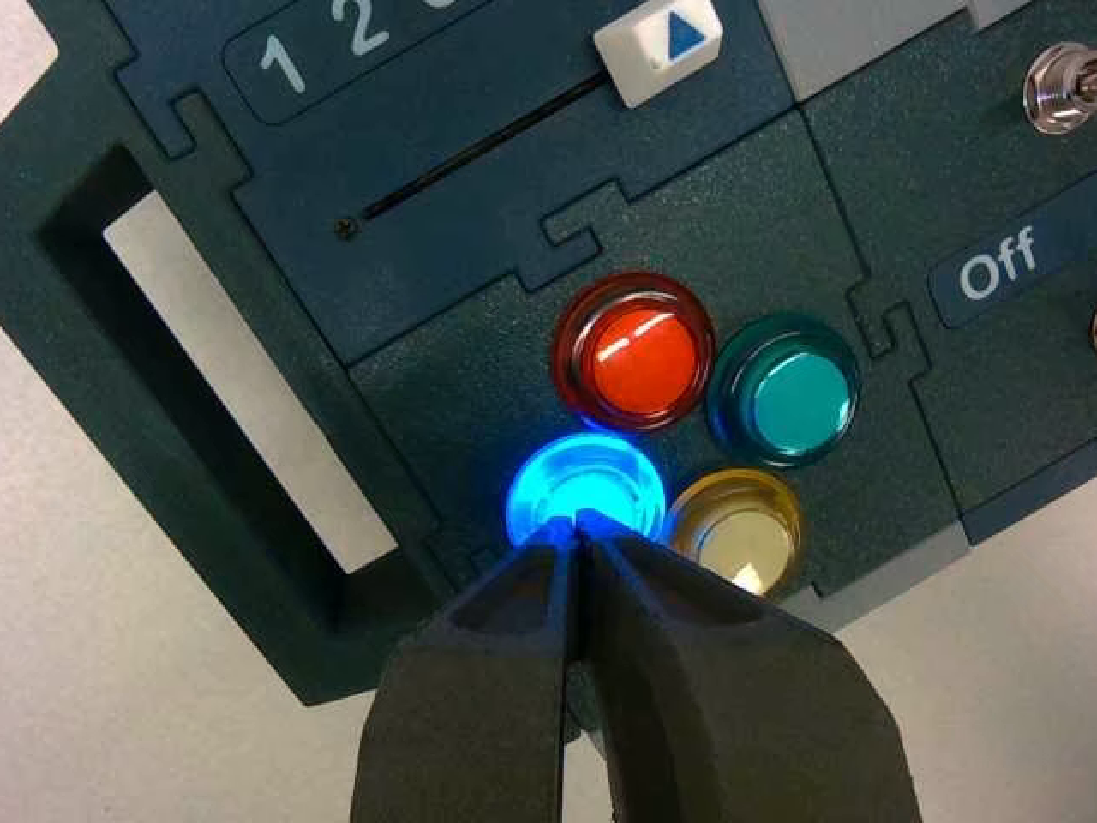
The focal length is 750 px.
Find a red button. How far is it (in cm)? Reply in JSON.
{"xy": [635, 354], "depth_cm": 14.0}
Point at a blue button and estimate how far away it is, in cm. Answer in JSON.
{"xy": [585, 486], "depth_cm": 14.6}
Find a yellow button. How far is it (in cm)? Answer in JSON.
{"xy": [734, 528], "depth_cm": 15.4}
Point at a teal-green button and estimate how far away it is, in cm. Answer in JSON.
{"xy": [784, 393], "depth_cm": 14.6}
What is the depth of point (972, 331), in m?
0.158
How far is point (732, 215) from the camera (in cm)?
14.4
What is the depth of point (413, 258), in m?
0.138
